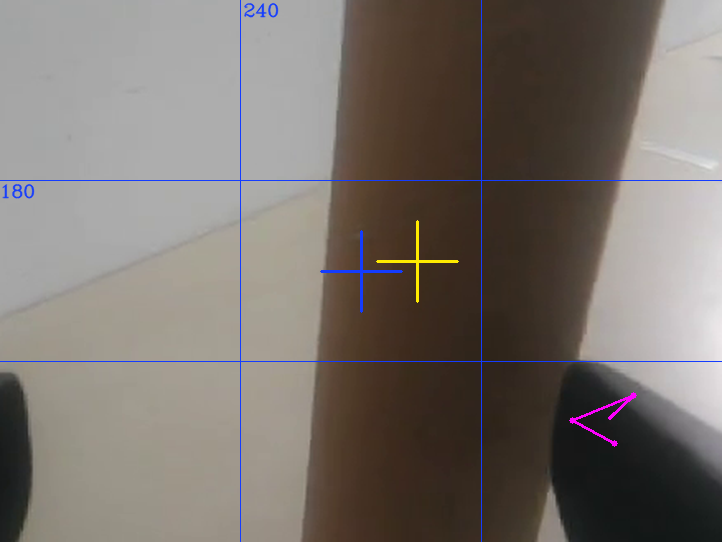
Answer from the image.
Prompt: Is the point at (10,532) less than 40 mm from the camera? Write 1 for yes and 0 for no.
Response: 0

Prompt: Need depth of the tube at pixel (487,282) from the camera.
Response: 129 mm.

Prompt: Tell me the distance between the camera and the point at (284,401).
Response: 376 mm.

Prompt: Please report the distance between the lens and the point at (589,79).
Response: 115 mm.

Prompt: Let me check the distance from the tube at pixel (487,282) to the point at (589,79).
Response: 34 mm.

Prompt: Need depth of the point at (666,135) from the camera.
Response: 836 mm.

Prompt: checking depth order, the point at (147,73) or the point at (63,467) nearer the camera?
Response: The point at (63,467).

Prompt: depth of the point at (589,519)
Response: 113 mm.

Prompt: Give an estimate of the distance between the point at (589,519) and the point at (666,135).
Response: 790 mm.

